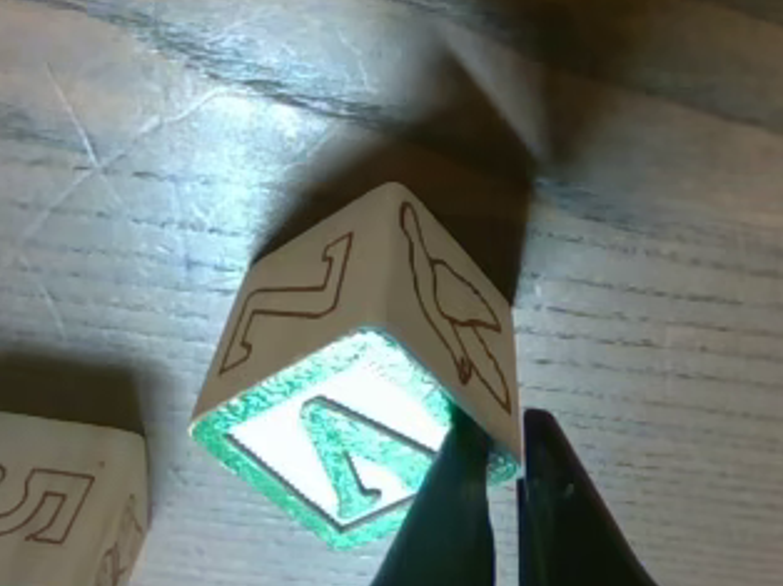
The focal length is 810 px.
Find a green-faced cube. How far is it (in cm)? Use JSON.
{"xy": [367, 340], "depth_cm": 8.9}
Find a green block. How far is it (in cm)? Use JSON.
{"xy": [327, 432], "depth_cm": 9.6}
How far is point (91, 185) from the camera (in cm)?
11.3
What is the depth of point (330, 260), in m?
0.105
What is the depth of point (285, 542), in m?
0.154
